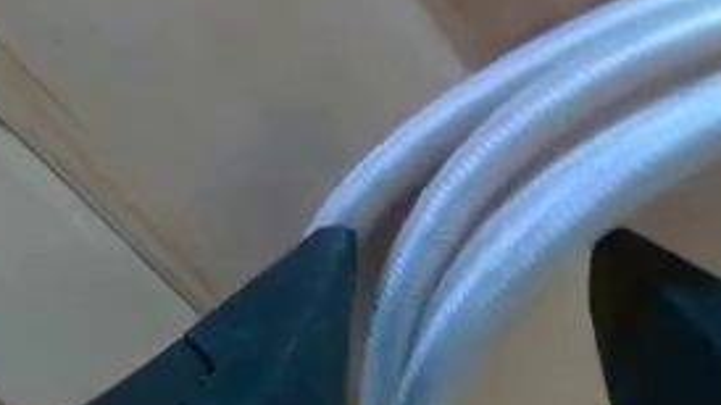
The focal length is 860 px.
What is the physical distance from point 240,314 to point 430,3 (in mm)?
35

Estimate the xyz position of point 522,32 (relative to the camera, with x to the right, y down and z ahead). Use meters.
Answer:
(0.017, -0.018, 0.086)

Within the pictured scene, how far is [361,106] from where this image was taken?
89 mm

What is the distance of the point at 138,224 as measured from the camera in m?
0.099

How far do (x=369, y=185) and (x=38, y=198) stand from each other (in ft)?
0.122

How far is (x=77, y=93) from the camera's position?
8.9 cm

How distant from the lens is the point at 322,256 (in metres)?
0.094

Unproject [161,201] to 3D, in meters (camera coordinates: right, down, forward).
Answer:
(-0.022, 0.000, 0.097)

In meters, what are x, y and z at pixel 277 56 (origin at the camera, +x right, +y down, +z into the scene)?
(-0.008, -0.015, 0.086)

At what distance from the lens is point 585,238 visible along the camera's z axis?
3.47 inches

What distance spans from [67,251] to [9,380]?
2.4cm

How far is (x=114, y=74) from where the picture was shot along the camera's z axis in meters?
0.088

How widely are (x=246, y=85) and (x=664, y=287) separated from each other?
4.7 centimetres

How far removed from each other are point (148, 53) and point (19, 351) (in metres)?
0.047

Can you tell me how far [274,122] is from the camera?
91 millimetres

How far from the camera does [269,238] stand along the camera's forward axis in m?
0.101

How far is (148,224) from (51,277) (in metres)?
0.015

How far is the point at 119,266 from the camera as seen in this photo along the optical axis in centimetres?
10.2
